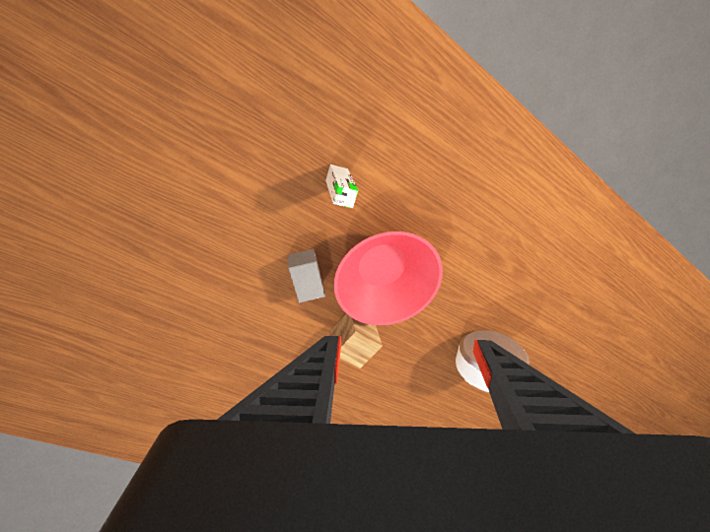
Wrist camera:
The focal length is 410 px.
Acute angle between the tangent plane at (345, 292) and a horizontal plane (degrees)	50°
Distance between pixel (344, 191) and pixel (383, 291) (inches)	6 in
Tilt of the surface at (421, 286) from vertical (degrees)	41°
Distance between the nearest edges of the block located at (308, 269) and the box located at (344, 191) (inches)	3 in
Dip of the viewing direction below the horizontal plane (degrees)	58°
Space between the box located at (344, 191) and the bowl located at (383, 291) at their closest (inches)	2 in
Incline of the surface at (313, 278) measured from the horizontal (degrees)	0°
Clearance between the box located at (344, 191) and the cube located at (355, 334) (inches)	6 in
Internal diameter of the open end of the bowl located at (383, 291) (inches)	4 in
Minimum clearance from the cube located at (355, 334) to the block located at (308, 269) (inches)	2 in
